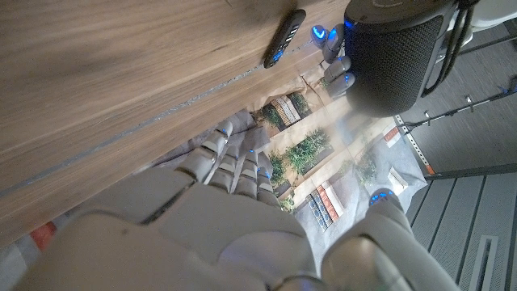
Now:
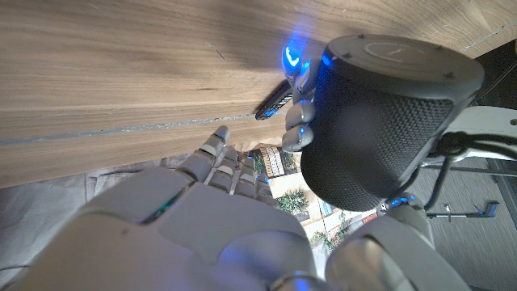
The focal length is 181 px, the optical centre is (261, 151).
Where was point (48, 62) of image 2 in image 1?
[93, 64]
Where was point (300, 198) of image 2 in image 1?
[321, 135]
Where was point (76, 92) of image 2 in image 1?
[116, 89]
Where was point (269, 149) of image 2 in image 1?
[279, 100]
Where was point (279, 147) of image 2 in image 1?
[289, 94]
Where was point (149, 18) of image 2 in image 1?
out of view
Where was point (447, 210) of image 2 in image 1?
[469, 101]
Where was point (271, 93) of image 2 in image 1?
[276, 32]
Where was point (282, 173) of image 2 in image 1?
[298, 118]
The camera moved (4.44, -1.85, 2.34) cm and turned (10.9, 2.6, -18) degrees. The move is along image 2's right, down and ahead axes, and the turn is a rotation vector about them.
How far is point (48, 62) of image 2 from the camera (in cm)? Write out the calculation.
Match in image 1: (93, 64)
Lens distortion: small, but non-square pixels can throw off triangulation
Depth by eye ≈ 15.9 cm
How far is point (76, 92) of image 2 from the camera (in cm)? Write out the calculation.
Match in image 1: (116, 89)
Lens distortion: small
Without the rotation = (116, 89) rotated by (-10.9, -2.6, 18) degrees = (133, 83)
Parallax in x = 133 − 76 = 57 px
Pixels from centre = 133 − 261 = -128 px
Depth = (focal length × move right − pixels from centre × move ahead) ÷ parallax = (181 × 4.44 − (-128) × 2.34) ÷ 57 = (803.64 − (-299.52)) ÷ 57 = 1103.16 ÷ 57 = 19.4 cm
